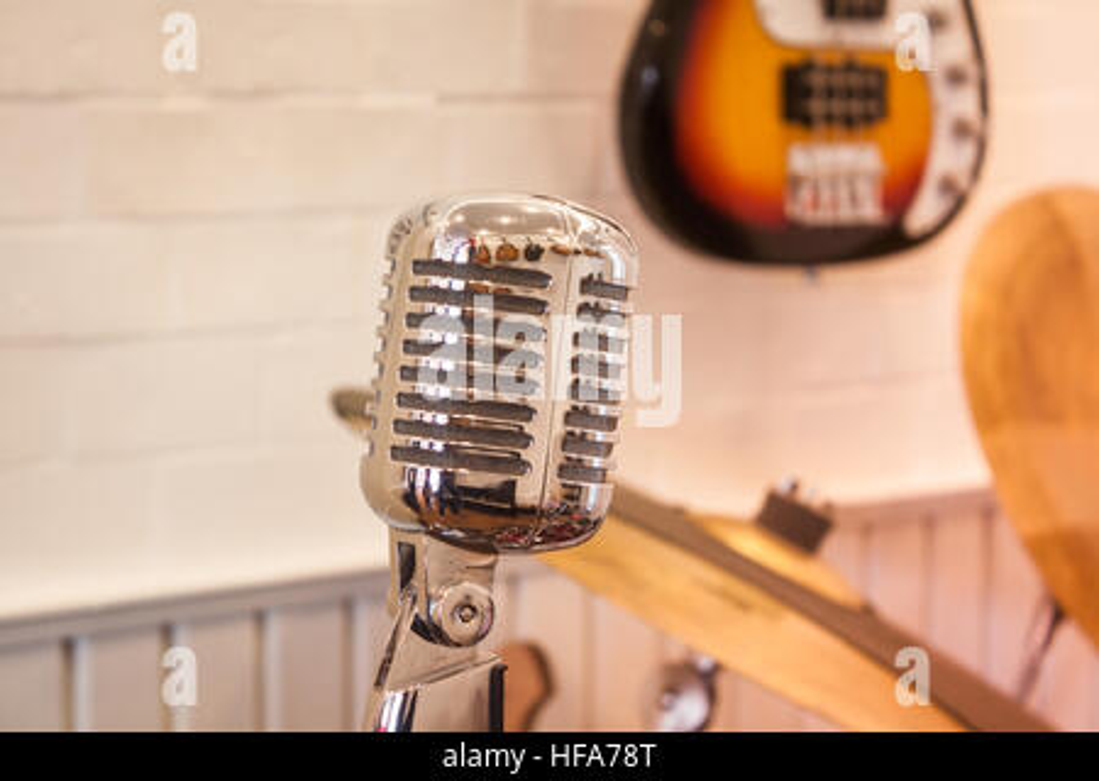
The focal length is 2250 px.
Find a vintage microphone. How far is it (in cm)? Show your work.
Location: (484, 425)
Edge pixels: (426, 728), (533, 196)
Apparent span = sqrt((533 - 426)^2 + (728 - 196)^2) = 543 px
True span ≈ 17.0 cm
Distance from the camera = focal length * true span / apparent span = 2250 * 17.0 / 543 = 70.4 cm
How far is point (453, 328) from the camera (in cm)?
69.6
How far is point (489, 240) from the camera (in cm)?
69.7
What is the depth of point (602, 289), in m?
0.71
